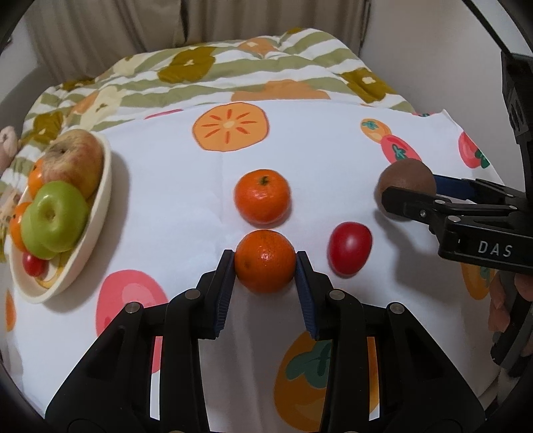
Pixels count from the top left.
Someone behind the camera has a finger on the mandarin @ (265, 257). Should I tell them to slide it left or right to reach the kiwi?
right
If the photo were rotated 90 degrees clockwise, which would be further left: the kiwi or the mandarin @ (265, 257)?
the mandarin
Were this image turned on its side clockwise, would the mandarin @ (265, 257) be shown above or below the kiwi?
above
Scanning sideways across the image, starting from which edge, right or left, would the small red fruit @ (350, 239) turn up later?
left
